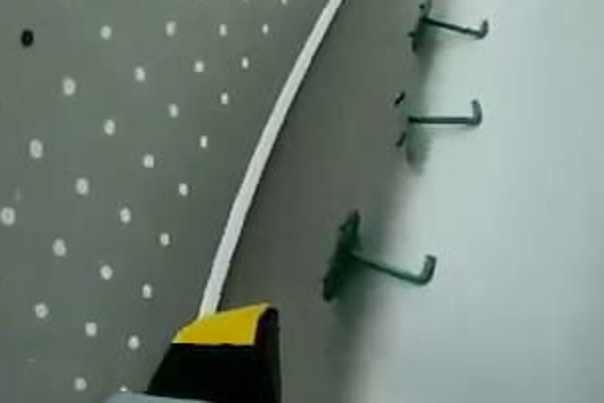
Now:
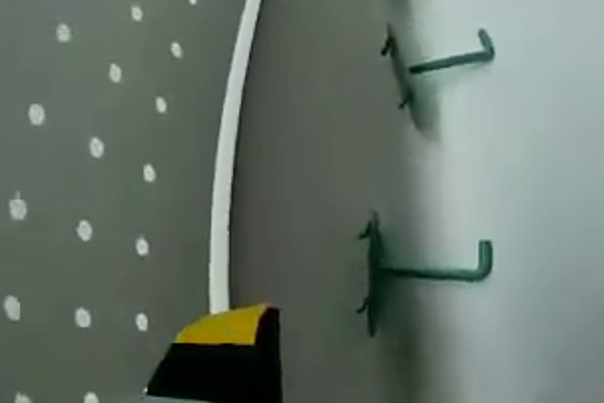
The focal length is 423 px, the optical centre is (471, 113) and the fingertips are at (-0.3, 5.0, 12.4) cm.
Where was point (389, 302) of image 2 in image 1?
[350, 283]
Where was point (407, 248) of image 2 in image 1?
[374, 248]
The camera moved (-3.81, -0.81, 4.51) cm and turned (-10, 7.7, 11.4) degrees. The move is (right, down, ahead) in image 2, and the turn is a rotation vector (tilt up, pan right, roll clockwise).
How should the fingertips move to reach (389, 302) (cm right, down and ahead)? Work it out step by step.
Match in image 1: (350, 283)
Lens distortion: too large to triangulate
Estimated depth ≈ 14.1 cm
Right of the camera ≈ -3.0 cm
Down from the camera ≈ 6.9 cm
Offset = (right, down, depth) - fingertips = (-3.0, 6.9, 14.1) - (-0.3, 5.0, 12.4) = (-2.7, 1.9, 1.7) cm
Between the fingers? no
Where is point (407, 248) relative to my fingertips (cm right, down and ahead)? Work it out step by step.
Match in image 1: (374, 248)
Lens distortion: small
Corrected for the turn = (374, 248) rotated by (10, -7.7, -11.4) degrees = (339, 196)
Shift in x = 339 - 407 = -68 px
Pixels from centre = 339 - 471 = -132 px
Depth = (focal length * move right - pixels from centre * move ahead) / shift = (423 * (-3.81) - (-132) * 4.51) / (-68) = (-1611.63 - (-595.32)) / (-68) = -1016.31 / (-68) = 14.9 cm
Right of the camera ≈ -2.4 cm
Down from the camera ≈ 5.0 cm
Offset = (right, down, depth) - fingertips = (-2.4, 5.0, 14.9) - (-0.3, 5.0, 12.4) = (-2.1, 0.0, 2.5) cm
Between the fingers? no
